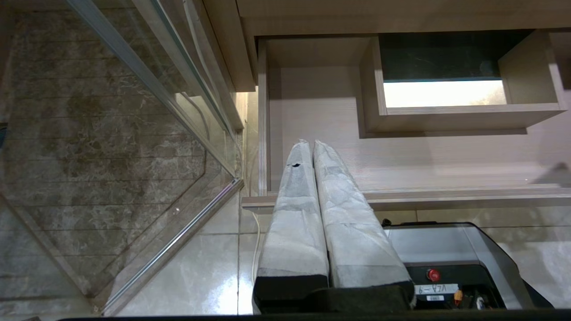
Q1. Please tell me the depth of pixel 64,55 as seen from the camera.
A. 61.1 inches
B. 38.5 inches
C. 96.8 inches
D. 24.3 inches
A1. B.

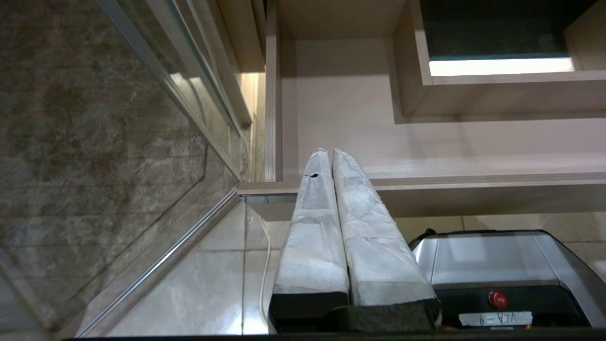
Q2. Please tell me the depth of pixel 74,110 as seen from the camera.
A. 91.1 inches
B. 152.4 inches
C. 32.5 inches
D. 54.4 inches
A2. C.

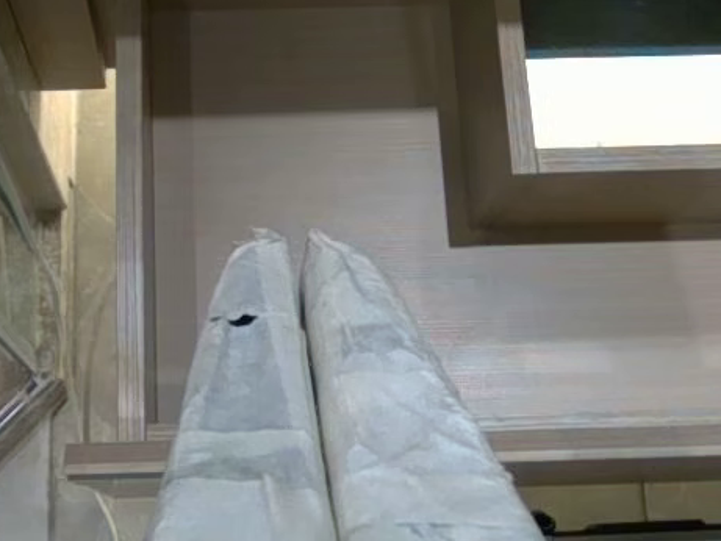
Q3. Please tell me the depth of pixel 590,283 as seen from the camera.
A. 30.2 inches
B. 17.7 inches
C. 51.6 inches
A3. A.

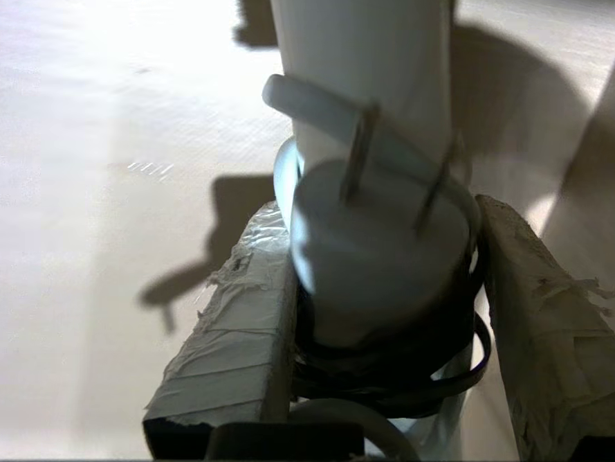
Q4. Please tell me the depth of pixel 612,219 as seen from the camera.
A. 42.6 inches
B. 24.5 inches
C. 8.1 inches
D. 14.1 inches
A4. C.

